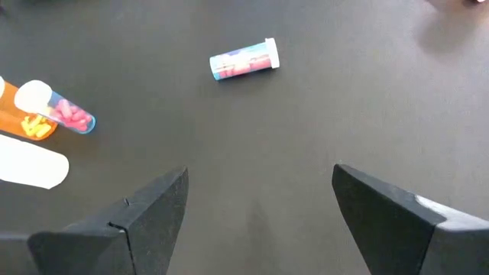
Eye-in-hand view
<question>Would the labelled bottle at (21, 123) mostly fit inside a crop of the image's right half?
Options: no | yes</question>
<answer>no</answer>
<question>Pushing the labelled bottle at (21, 123) from its left side in the image, would it travel toward the edge or the middle of the photo?
Options: the edge | the middle</question>
<answer>the middle</answer>
